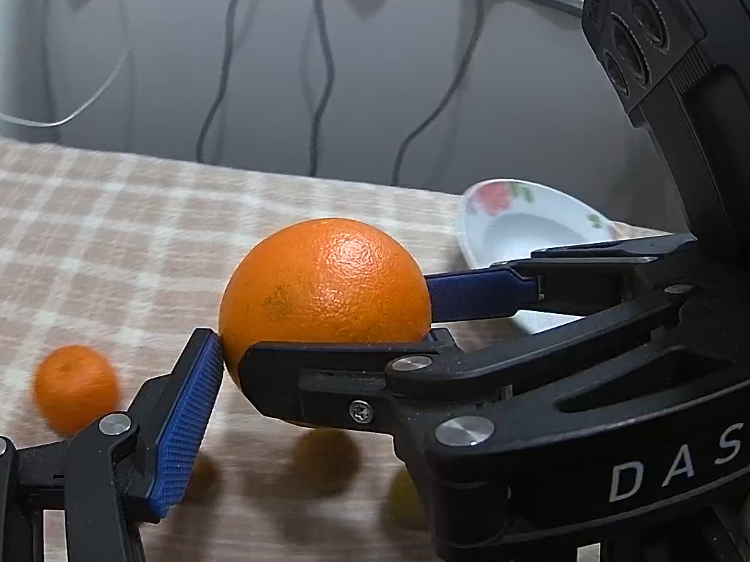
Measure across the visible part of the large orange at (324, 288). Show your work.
Real size ≈ 5.7 cm
Opposite edges: (218, 315), (418, 266)
Apparent size = sqrt((418 - 218)^2 + (315 - 266)^2) = 206 px
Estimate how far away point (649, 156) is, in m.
0.545
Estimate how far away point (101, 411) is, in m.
0.148
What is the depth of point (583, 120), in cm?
50.5
